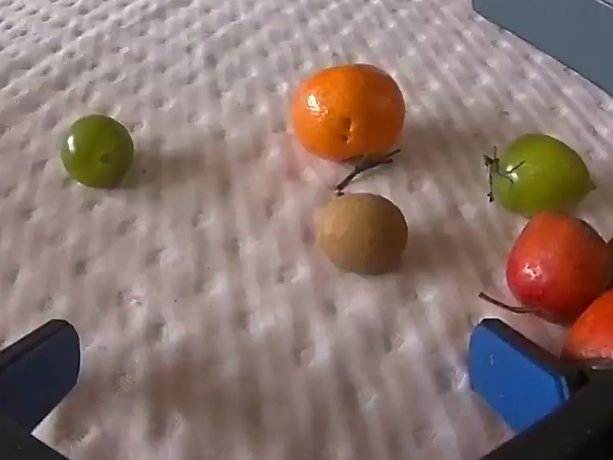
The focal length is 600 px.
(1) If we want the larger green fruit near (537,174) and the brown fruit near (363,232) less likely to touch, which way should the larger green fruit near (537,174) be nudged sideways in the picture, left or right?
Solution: right
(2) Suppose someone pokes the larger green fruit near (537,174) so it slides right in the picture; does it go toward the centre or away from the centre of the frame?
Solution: away from the centre
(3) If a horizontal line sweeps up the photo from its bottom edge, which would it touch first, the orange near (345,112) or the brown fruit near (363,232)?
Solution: the brown fruit
